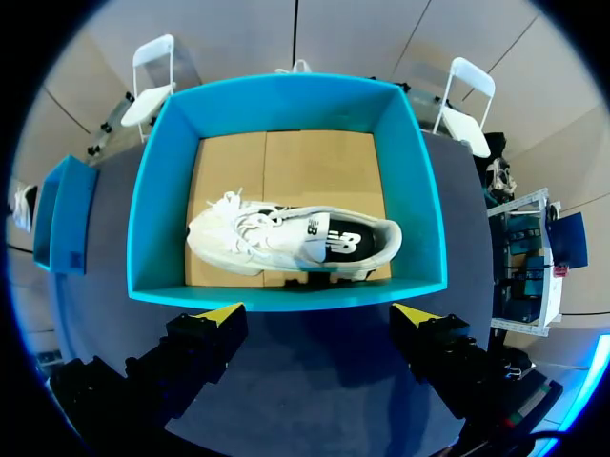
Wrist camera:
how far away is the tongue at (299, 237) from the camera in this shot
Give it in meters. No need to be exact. ~0.21 m
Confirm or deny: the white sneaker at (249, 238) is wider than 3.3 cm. Yes
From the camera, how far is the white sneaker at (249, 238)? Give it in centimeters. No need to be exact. ~22 cm
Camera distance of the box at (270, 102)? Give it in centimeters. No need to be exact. ~27 cm
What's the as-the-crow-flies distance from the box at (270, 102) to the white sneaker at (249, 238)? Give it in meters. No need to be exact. ~0.22 m
